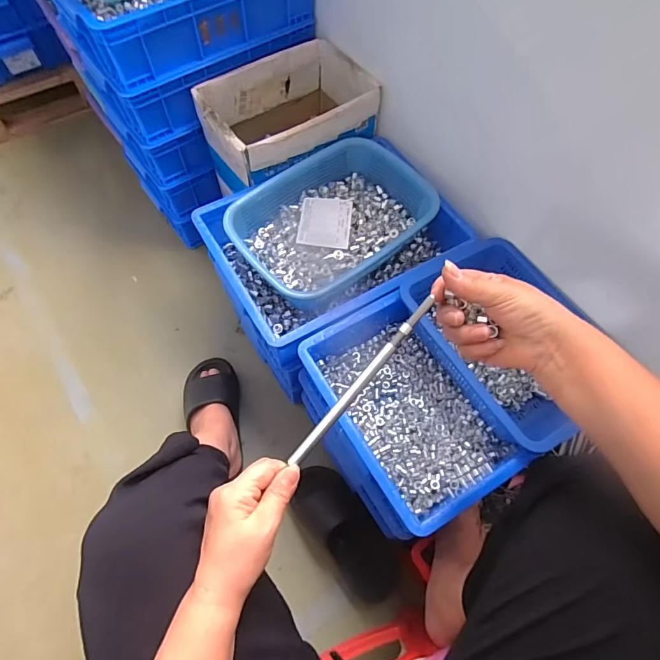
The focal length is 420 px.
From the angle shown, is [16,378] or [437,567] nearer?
[437,567]

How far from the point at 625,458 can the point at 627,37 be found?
44.8 centimetres

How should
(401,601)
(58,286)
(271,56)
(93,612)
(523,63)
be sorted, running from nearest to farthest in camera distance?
(93,612)
(523,63)
(401,601)
(271,56)
(58,286)

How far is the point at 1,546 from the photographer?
2.484ft

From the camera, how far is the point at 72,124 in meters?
1.25

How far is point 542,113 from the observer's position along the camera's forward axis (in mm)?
584

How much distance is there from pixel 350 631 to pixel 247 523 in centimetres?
54.2

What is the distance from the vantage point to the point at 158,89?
2.437ft

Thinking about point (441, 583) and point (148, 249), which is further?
point (148, 249)

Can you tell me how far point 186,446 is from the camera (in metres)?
0.54

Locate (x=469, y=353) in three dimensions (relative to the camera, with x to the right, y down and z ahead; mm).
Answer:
(130, 22, 389)

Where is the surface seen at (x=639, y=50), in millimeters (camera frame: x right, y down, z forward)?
(332, -300, 450)

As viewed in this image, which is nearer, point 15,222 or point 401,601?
point 401,601

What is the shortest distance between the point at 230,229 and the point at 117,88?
1.077 feet

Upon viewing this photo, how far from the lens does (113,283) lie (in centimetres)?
103.1

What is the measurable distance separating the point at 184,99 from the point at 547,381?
2.560ft

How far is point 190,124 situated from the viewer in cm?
82.2

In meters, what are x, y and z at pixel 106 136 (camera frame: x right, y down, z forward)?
(-0.663, -0.574, 1.242)

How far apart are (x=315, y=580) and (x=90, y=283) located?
0.84 metres

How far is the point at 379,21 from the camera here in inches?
27.98

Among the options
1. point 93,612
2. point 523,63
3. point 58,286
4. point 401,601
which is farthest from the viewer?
point 58,286

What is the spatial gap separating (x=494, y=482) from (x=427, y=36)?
2.176ft

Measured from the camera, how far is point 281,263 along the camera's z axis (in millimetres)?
733
